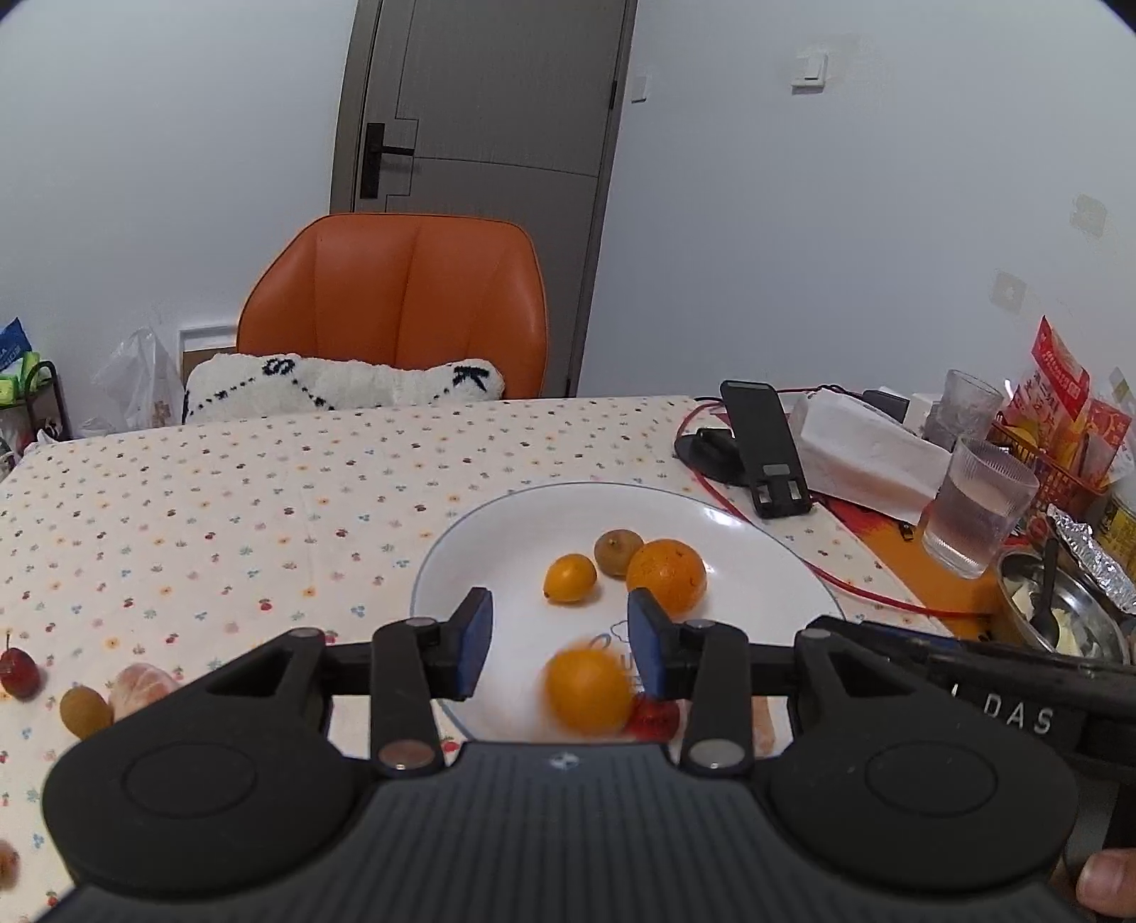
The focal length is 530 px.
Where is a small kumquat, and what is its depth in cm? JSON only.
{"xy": [570, 577], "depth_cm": 26.2}
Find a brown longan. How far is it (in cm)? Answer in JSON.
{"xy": [615, 554], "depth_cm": 27.8}
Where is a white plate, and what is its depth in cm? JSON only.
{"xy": [512, 547], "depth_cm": 27.8}
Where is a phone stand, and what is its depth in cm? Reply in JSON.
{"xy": [765, 446], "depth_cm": 40.2}
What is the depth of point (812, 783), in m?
0.050
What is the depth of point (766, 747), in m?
0.187
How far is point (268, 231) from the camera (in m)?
1.261
